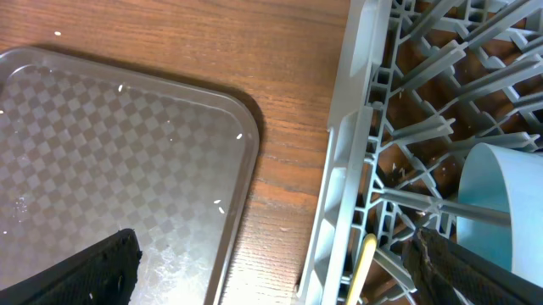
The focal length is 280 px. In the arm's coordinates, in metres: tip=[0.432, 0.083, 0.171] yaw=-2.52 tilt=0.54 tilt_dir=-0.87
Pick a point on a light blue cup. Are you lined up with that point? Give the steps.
Light blue cup: pixel (496, 194)
Spot straight below the gripper: (278, 206)
Offset right in the picture ≈ 0.151 m
Offset up in the picture ≈ 0.016 m
Picture right, in the arm's axes = (cos(yaw), sin(yaw)) = (cos(-2.52), sin(-2.52)) = (-0.813, -0.582)
Picture up, in the arm's axes = (-sin(yaw), cos(yaw)) = (0.582, -0.813)
Move = offset right × picture right + offset up × picture up = 0.151 × (-0.813, -0.582) + 0.016 × (0.582, -0.813) = (-0.113, -0.101) m
New position = tip + move = (0.432, 0.083) + (-0.113, -0.101) = (0.319, -0.018) m
Length of the move = √((-0.113)² + (-0.101)²) = 0.152 m
Lined up (within 0.02 m)? 0.152 ≥ 0.02, so no
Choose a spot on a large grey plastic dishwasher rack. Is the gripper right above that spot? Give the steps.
Large grey plastic dishwasher rack: pixel (355, 83)
Spot straight below the gripper: (278, 206)
Offset right in the picture ≈ 0.057 m
Offset up in the picture ≈ 0.095 m
Picture right, in the arm's axes = (cos(yaw), sin(yaw)) = (cos(-2.52), sin(-2.52)) = (-0.813, -0.582)
Picture up, in the arm's axes = (-sin(yaw), cos(yaw)) = (0.582, -0.813)
Move = offset right × picture right + offset up × picture up = 0.057 × (-0.813, -0.582) + 0.095 × (0.582, -0.813) = (0.009, -0.110) m
New position = tip + move = (0.432, 0.083) + (0.009, -0.110) = (0.441, -0.027) m
Length of the move = √(0.009² + (-0.110)²) = 0.110 m
Lined up (within 0.02 m)? 0.110 ≥ 0.02, so no
